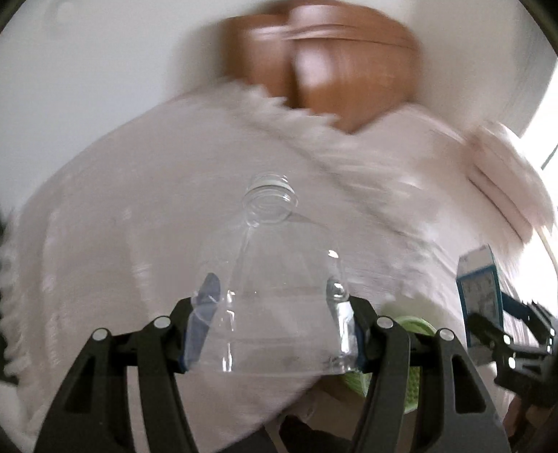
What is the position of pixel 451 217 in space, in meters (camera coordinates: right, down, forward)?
(0.694, -0.035, 0.703)

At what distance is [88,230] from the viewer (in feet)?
0.79

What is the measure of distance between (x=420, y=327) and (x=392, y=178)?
17.75 inches

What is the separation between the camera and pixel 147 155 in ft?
1.06

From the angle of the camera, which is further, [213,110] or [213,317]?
[213,110]

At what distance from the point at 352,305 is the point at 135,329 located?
0.22 metres

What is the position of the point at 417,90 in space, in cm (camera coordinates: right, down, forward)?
(102.8, -99.6, 118.7)

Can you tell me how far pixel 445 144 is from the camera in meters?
0.98

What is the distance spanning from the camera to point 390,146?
0.87 meters

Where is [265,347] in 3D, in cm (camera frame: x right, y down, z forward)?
(-0.4, 4.3, 7.1)

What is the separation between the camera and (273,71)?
1.487ft

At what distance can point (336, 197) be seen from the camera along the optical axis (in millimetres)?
289

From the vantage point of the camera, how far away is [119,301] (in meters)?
0.20

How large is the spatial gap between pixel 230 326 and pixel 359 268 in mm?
195

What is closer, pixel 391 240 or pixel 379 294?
pixel 379 294

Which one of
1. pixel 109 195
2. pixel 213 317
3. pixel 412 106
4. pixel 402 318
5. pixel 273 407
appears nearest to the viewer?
pixel 213 317

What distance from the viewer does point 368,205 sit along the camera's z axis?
0.928 ft

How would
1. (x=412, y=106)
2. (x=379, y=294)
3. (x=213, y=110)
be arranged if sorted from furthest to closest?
(x=412, y=106) > (x=213, y=110) > (x=379, y=294)

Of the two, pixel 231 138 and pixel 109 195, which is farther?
pixel 231 138

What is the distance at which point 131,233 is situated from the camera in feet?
0.80

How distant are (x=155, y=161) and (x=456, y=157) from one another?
1.40m

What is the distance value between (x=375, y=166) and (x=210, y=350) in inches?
12.75

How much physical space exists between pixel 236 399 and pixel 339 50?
0.84 metres
